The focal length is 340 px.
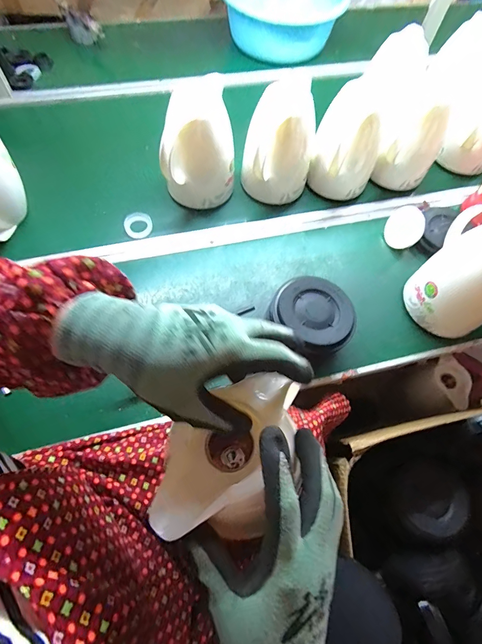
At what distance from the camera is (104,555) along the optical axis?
0.277 m

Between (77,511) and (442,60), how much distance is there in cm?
115.3

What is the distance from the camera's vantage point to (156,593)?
34.9 centimetres

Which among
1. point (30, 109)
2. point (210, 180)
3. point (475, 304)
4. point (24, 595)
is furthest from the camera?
point (30, 109)

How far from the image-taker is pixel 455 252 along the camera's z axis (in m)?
0.589

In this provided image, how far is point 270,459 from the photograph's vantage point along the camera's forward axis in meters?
0.236

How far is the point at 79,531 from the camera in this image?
0.273 metres

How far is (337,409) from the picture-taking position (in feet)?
1.883

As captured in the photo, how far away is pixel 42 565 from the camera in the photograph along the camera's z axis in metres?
0.231

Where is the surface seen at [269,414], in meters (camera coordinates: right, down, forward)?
(0.023, 0.077, 0.281)

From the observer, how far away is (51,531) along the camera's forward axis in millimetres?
251

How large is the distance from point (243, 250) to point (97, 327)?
1.691ft

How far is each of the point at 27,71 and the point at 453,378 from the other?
1.264 m

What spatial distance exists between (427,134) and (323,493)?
0.767 metres

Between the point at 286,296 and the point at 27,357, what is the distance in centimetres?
40.9

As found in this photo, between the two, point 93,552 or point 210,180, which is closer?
point 93,552

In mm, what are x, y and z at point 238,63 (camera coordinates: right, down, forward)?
(-8, -771, 1013)

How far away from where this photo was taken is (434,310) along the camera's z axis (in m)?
0.622

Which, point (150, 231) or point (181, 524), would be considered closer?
point (181, 524)

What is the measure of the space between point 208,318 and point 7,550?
0.201 meters

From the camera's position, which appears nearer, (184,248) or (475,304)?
(475,304)

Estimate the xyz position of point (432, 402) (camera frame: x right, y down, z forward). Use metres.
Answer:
(0.486, 0.205, 0.860)

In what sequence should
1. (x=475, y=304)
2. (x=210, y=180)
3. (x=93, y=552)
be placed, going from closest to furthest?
(x=93, y=552) < (x=475, y=304) < (x=210, y=180)
